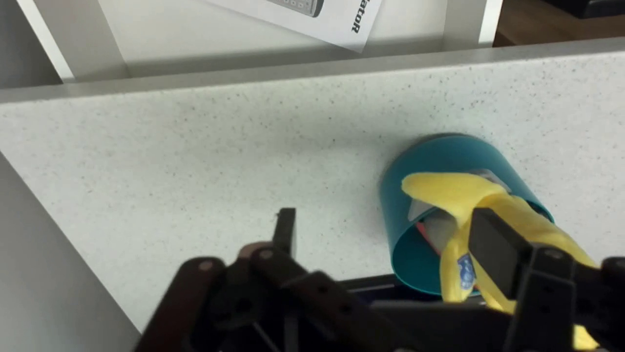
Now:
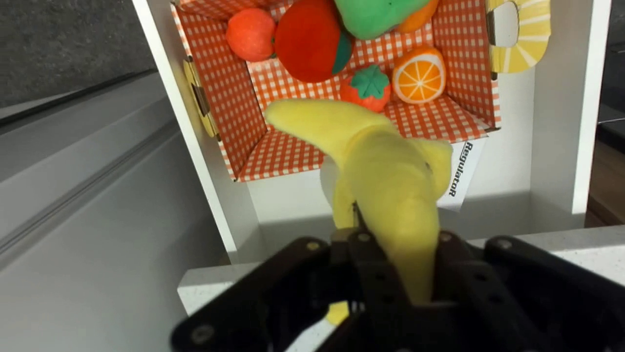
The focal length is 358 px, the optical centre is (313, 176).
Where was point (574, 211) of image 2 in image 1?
[481, 39]
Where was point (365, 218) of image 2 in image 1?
on the gripper
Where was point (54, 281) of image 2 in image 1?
out of view
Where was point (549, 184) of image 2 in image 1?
[461, 15]
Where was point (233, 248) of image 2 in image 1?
[68, 74]
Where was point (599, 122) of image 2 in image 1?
out of view
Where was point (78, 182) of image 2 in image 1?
out of view
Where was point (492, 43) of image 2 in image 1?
out of view
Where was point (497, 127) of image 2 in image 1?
out of view
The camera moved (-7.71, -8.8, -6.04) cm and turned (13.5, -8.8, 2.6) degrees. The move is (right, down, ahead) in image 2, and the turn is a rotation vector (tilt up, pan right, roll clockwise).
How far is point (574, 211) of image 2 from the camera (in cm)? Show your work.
In image 1: (481, 39)
Lens distortion: small
Without the rotation = (481, 39) rotated by (-13.5, 8.8, -2.6) degrees = (535, 113)
Parallax in y = 113 − 211 = -98 px
Pixels from centre = 113 − 176 = -63 px
Depth = (focal length × move down − pixels from centre × move ahead) / parallax = (358 × (-8.8) − (-63) × (-6.04)) / (-98) = (-3150.4 − 380.52) / (-98) = -3530.92 / (-98) = 36.0 cm
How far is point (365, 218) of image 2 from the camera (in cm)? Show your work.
In image 1: it moves with the camera, so can't triangulate
Estimated depth ≈ 13.8 cm
